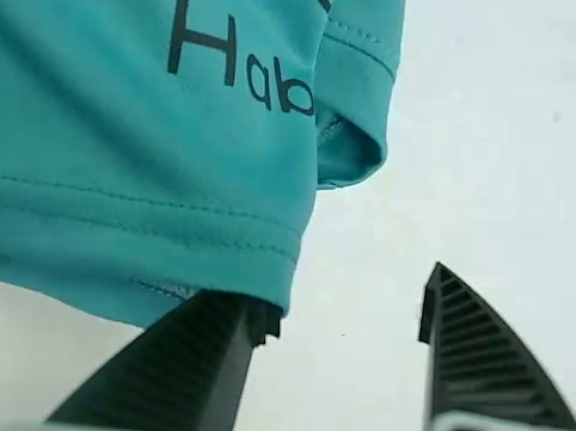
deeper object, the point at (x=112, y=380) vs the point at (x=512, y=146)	The point at (x=512, y=146).
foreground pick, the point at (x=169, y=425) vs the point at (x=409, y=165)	The point at (x=169, y=425).
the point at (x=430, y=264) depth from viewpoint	238 millimeters.
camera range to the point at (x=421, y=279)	240 millimeters.
